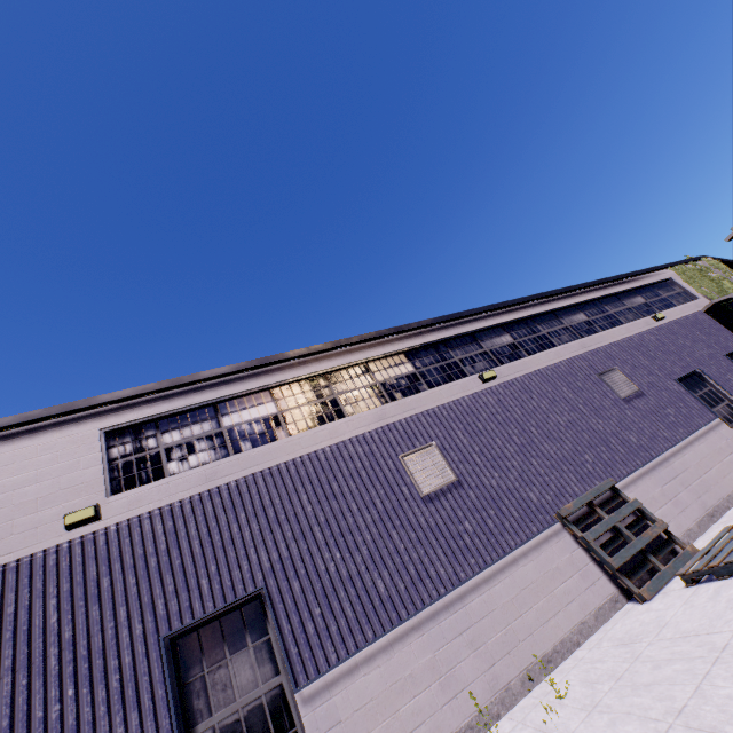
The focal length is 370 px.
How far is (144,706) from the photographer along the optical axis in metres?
5.01

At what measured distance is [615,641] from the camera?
588cm

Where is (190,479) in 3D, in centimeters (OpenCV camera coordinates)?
(-336, 216, 701)

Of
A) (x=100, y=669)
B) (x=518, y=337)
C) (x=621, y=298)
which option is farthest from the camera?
(x=621, y=298)

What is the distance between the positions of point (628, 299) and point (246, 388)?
1527 centimetres

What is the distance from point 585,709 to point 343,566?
3.81 meters

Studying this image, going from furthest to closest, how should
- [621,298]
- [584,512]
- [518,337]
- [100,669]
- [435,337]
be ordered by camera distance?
1. [621,298]
2. [518,337]
3. [435,337]
4. [584,512]
5. [100,669]

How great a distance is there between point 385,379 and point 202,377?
14.6 feet

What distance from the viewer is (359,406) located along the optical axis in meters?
9.02

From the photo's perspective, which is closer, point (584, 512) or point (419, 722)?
point (419, 722)

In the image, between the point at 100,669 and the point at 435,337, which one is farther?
the point at 435,337

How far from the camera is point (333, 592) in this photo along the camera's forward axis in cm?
629

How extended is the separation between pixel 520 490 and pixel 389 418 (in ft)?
10.9

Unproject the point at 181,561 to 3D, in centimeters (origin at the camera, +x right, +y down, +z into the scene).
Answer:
(-310, 327, 614)

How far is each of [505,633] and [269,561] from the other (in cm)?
431

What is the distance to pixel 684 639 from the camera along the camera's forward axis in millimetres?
4809

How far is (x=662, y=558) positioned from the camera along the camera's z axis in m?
7.88

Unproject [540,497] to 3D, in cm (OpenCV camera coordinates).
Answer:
(390, 295, 823)

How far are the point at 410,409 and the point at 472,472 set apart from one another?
2.03 m

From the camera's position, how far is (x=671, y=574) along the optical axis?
6.96 metres

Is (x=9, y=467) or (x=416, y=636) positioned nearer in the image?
(x=416, y=636)

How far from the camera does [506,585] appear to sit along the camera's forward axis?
6.91 metres

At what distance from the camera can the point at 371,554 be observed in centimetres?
679
